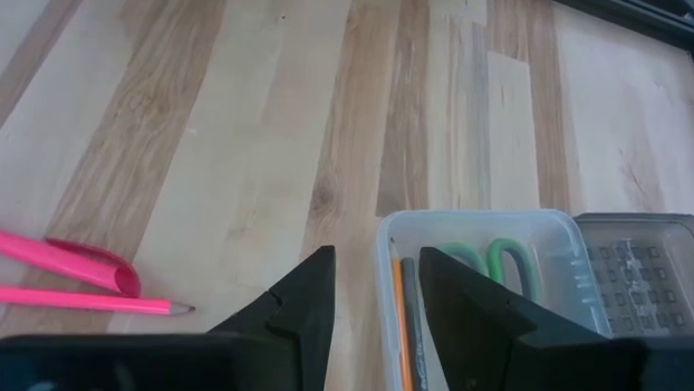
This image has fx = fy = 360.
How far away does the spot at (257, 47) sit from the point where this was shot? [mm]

Approx. 266 mm

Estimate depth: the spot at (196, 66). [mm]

Approx. 247 mm

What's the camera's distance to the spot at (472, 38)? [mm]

Approx. 333 mm

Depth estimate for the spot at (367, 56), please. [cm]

Approx. 29.0 cm

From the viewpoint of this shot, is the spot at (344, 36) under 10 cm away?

No

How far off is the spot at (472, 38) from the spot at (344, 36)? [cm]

Approx. 12.5 cm

